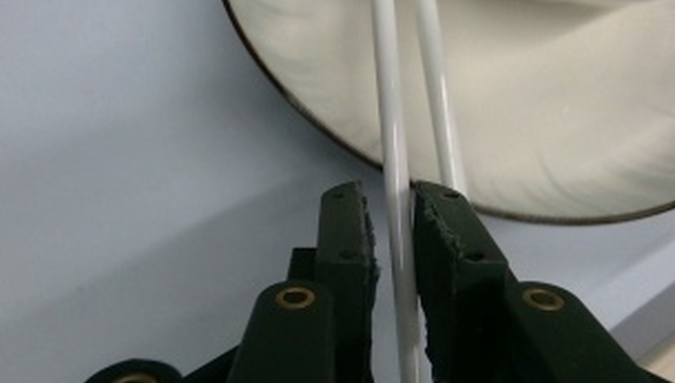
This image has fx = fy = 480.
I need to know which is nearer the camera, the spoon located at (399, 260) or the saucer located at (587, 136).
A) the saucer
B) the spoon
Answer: B
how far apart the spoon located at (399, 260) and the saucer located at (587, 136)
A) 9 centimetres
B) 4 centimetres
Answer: A
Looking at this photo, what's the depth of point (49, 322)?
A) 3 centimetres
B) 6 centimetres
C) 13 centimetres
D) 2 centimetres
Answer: C
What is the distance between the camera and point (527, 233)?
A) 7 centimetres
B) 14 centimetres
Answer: B
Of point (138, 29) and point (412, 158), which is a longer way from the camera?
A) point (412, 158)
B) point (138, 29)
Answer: B
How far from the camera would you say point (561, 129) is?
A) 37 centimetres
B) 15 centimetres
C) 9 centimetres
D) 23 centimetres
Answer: B
